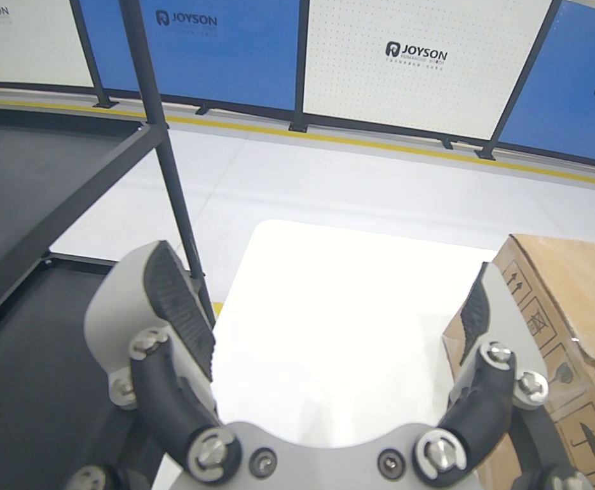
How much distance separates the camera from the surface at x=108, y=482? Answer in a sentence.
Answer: Its depth is about 0.06 m.
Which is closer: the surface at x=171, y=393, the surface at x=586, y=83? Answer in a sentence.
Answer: Pretty sure it's the surface at x=171, y=393.
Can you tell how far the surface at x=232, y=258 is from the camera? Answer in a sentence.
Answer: I'd say 1.33 m.
